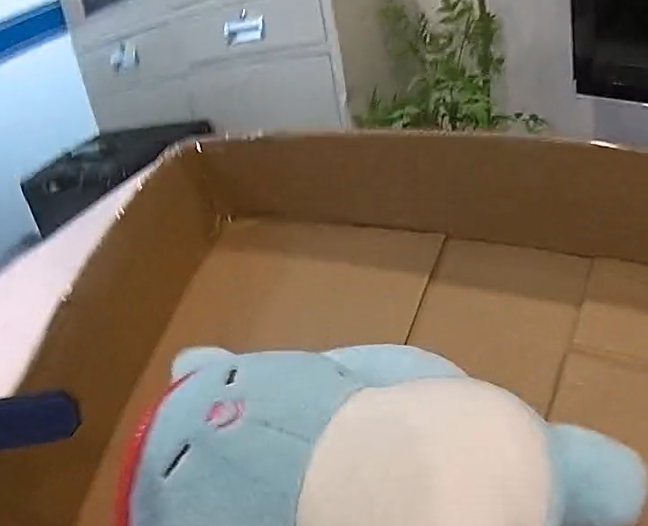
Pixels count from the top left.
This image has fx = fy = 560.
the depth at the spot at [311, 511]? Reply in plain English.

It's about 6.0 inches away.

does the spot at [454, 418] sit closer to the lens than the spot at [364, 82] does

yes

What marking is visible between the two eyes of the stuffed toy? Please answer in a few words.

A pink oval patch

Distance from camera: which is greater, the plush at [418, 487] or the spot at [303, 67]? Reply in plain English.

The spot at [303, 67] is farther.

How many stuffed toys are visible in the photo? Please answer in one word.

One

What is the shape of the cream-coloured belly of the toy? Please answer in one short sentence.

The belly is rounded.

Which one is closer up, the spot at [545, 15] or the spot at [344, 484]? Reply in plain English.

Pretty sure it's the spot at [344, 484].

